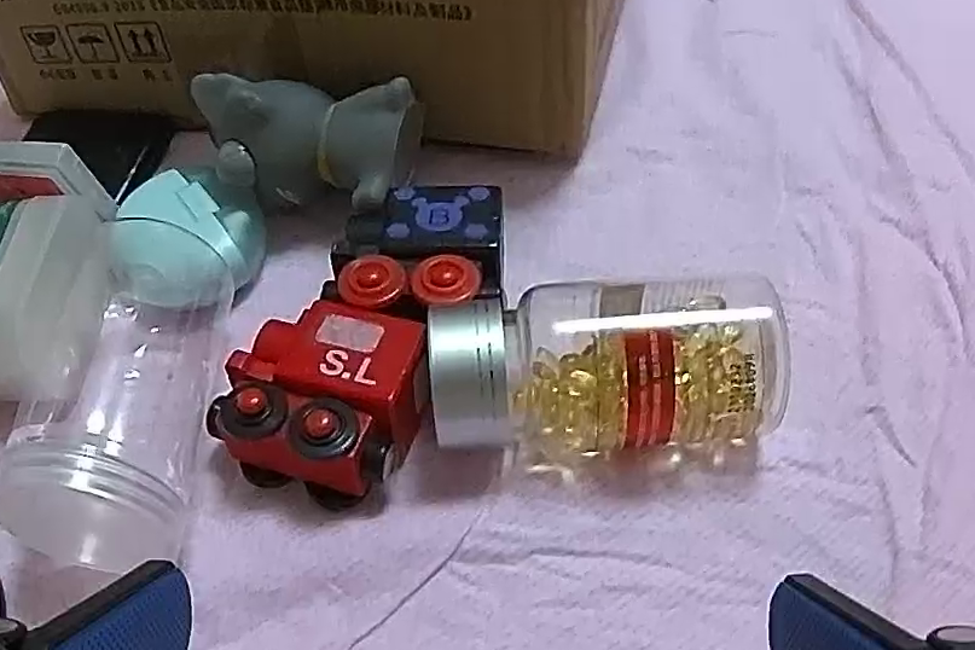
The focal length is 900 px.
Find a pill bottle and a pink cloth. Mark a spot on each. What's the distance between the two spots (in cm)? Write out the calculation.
Pill bottle: pixel (590, 370), depth ≈ 22.2 cm
Pink cloth: pixel (878, 114), depth ≈ 32.6 cm
Difference across the image ≈ 16.6 cm
Depth difference = 32.6 - 22.2 = 10.4 cm
Total distance = √(difference across the image² + depth difference²) = √(16.6² + 10.4²) = 19.6 cm
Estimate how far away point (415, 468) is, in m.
0.248
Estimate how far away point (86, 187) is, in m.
0.273
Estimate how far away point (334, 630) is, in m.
0.224
